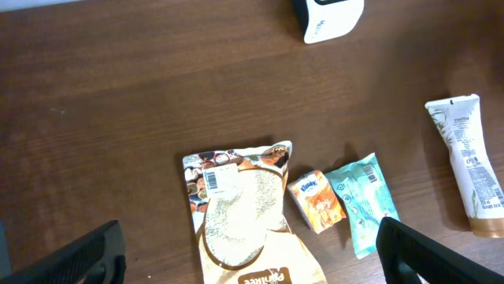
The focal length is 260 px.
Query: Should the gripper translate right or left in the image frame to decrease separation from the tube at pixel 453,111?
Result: right
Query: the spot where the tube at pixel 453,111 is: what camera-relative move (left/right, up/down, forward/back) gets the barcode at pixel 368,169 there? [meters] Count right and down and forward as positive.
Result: [0.153, -0.086, 0.036]
